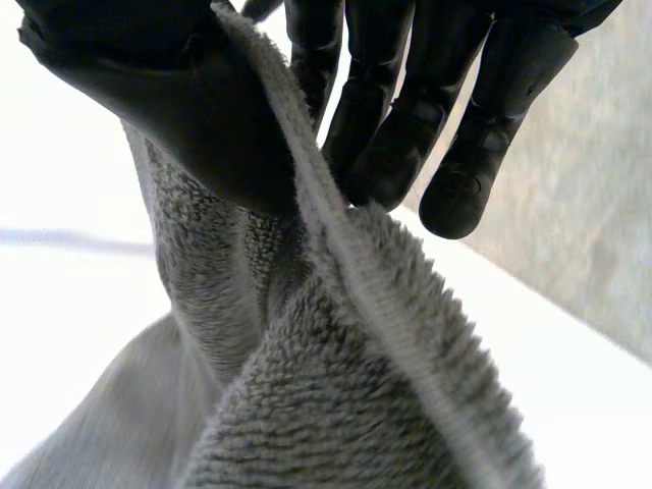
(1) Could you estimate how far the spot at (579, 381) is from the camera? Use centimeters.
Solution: The spot at (579, 381) sits about 49.8 cm away.
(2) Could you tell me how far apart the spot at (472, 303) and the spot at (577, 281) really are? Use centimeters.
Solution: roughly 18.8 cm
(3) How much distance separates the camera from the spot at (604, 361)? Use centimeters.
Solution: Looks like 54.6 cm.
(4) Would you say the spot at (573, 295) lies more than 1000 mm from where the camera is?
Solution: No.
